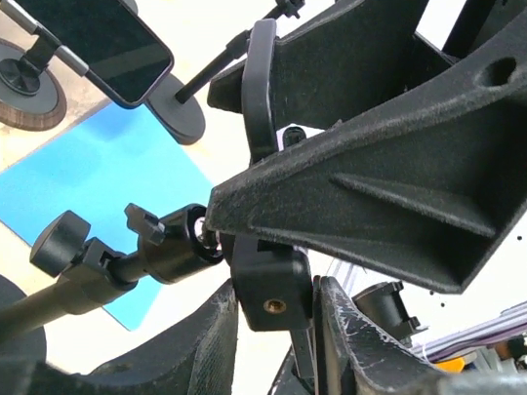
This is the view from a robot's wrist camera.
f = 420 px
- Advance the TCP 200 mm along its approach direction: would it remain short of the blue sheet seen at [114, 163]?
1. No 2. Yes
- 2. Yes
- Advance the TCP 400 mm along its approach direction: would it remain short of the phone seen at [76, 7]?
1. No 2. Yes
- 1. No
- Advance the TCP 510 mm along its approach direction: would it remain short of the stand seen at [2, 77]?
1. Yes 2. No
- 2. No
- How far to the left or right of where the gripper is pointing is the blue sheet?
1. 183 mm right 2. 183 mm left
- 2. 183 mm left
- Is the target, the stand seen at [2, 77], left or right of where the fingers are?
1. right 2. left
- 2. left
